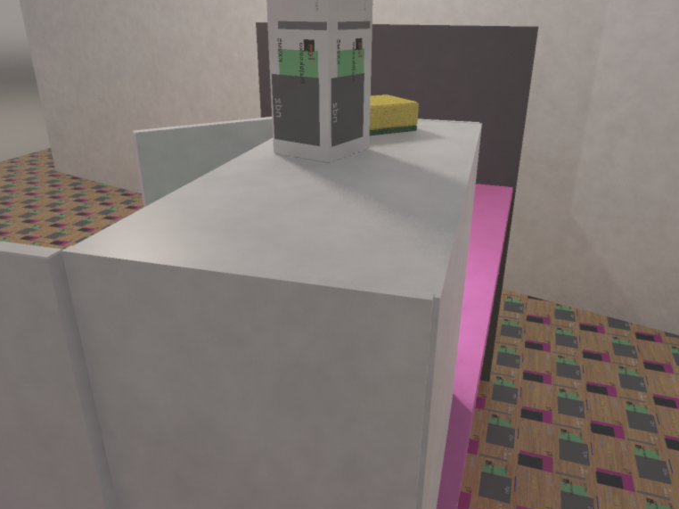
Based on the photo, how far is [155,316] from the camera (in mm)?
324

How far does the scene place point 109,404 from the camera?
1.200 ft

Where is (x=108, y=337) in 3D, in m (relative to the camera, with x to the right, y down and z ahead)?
(-0.143, 0.051, 0.341)

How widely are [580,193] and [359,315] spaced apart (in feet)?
8.314

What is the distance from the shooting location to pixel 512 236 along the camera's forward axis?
9.179 feet

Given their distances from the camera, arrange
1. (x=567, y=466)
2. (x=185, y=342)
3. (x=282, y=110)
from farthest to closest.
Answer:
(x=567, y=466), (x=282, y=110), (x=185, y=342)

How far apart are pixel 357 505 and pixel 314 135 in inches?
12.43

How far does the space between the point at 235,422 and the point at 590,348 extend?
2.396 m

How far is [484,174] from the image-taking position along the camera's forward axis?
1.885 meters

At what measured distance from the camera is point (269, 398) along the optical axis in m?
0.325

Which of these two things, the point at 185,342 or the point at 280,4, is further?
the point at 280,4

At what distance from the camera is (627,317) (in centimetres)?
261.5

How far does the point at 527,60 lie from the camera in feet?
5.599

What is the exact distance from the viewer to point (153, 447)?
37.1 cm

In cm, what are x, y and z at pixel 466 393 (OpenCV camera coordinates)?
(20.0, 21.9, 86.5)

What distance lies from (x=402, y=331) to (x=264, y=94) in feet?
6.194

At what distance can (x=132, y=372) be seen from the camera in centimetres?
34.8

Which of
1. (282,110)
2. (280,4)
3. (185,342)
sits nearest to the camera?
(185,342)

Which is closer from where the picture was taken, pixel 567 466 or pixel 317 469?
pixel 317 469

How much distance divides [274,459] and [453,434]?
49.9 centimetres

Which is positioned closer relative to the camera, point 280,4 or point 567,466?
point 280,4

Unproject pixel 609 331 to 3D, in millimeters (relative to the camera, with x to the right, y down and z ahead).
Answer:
(1251, 356, 2544)

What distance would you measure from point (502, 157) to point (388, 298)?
1688mm
